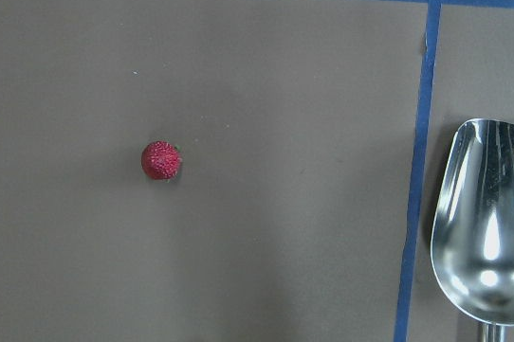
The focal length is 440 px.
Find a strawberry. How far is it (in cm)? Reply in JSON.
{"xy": [160, 159], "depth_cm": 34.7}
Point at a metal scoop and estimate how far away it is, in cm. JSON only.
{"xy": [498, 236], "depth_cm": 33.8}
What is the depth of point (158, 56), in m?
0.37
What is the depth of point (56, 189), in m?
0.38
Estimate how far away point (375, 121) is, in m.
0.36
